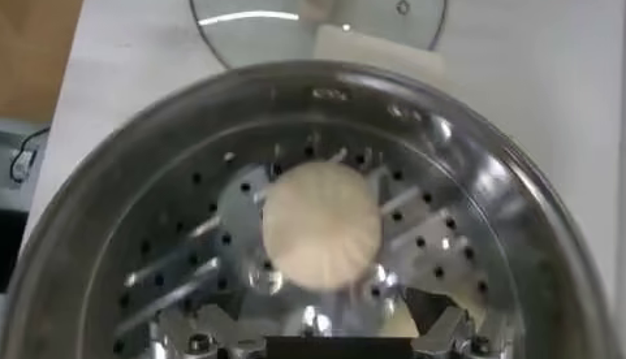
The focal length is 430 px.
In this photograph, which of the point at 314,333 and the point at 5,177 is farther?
the point at 5,177

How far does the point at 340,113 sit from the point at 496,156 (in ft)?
0.340

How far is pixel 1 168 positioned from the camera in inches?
36.55

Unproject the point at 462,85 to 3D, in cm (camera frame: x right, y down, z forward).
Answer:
(16.1, -10.1, 46.4)

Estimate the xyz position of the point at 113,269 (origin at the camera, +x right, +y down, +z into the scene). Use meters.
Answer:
(-0.128, 0.058, 0.268)

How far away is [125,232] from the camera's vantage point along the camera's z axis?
27.2 centimetres

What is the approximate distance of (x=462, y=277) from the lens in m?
0.275

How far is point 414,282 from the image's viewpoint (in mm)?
275

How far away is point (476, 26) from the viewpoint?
478 millimetres

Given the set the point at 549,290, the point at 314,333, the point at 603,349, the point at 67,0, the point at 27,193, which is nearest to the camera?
the point at 603,349

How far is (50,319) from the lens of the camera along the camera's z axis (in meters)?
0.226

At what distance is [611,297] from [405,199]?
11.73 inches

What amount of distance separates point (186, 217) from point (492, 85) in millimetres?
358

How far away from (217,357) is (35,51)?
137.8cm

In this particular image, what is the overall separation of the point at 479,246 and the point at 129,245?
227mm

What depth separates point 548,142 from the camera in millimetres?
459

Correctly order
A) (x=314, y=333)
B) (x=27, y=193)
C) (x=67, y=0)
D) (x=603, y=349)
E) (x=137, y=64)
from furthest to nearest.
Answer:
(x=67, y=0), (x=27, y=193), (x=137, y=64), (x=314, y=333), (x=603, y=349)

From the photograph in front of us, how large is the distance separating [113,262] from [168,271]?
3.5cm

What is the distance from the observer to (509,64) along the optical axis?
0.473 meters

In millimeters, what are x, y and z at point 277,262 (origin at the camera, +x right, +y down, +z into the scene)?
(-21, 49, 248)

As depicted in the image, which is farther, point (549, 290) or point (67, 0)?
point (67, 0)

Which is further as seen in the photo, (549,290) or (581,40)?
(581,40)

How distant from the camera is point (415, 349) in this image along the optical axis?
15.0cm
